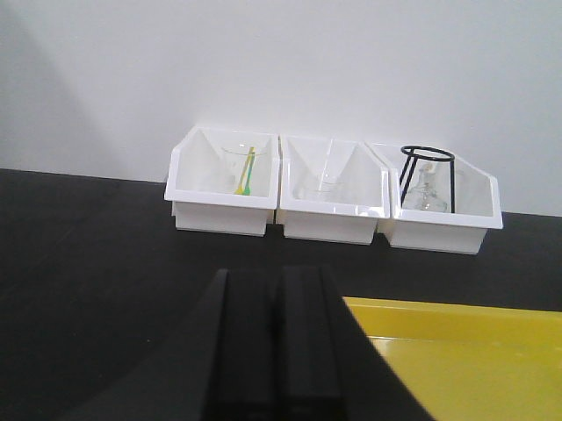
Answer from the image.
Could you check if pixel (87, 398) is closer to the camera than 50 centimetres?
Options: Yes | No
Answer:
Yes
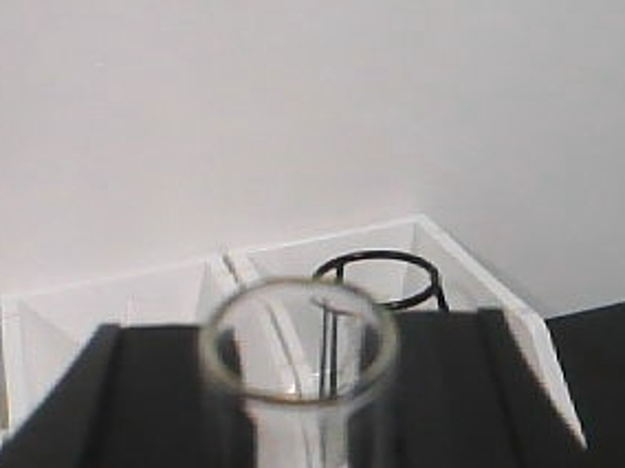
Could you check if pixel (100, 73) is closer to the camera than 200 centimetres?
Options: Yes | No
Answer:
Yes
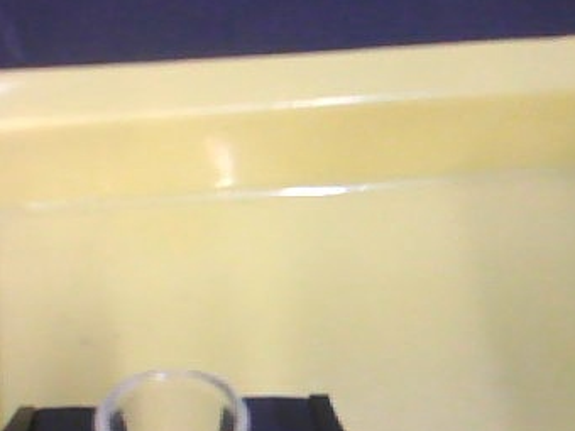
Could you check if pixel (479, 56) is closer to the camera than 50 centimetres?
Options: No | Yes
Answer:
Yes
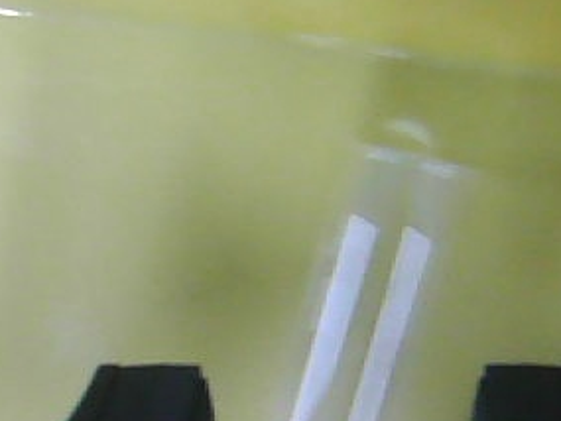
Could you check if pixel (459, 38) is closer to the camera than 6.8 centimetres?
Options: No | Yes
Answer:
No
